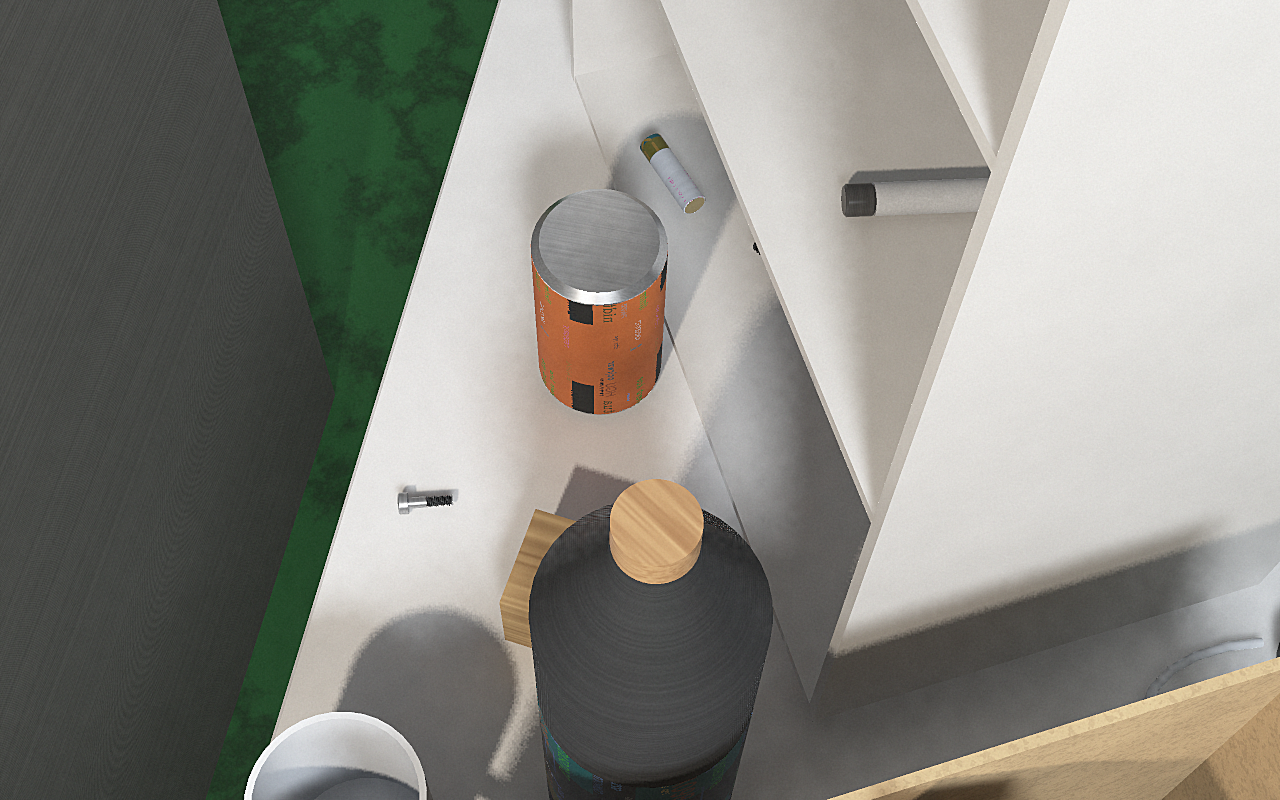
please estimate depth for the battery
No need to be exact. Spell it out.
ninety-six centimetres

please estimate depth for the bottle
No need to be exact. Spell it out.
fifty-seven centimetres

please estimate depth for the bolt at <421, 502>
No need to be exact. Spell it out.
eighty-eight centimetres

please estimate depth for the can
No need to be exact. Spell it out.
eighty-one centimetres

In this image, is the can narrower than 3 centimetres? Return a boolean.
false

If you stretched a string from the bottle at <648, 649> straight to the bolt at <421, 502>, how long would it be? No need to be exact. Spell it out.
thirty-three centimetres

